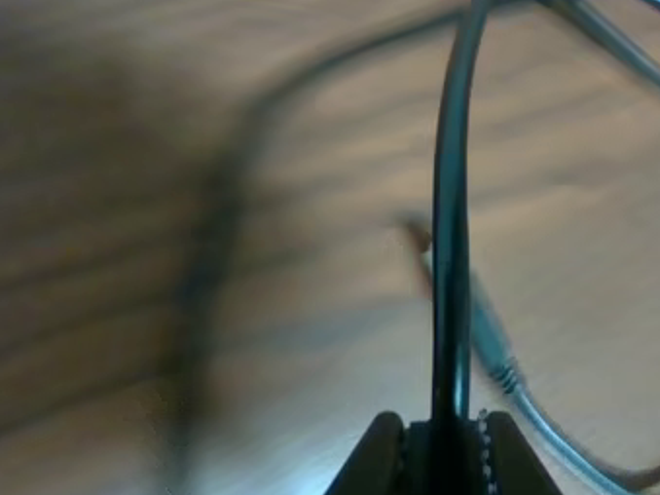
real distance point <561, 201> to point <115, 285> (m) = 0.114
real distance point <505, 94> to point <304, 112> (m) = 0.057
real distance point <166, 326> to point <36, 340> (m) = 0.024
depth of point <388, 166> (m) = 0.160
